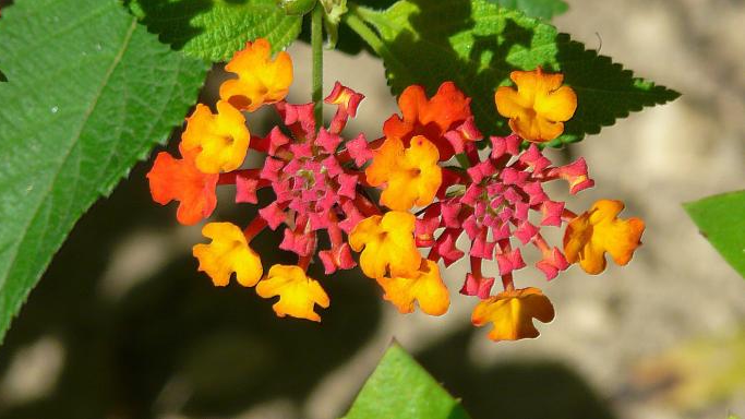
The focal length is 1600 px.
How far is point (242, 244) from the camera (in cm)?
18.7
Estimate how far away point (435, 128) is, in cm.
18.2
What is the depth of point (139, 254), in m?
0.315
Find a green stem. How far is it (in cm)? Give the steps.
Location: (317, 62)
Endpoints: (316, 6), (317, 128)
Size in pixels = √((317 − 316)² + (128 − 6)²) = 122 px
Actual size ≈ 1.5 cm
Distance from the camera = focal length × actual size ÷ size in pixels = 1600 × 1.5 ÷ 122 = 19.7 cm
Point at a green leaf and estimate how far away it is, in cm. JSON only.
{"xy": [49, 138], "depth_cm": 21.5}
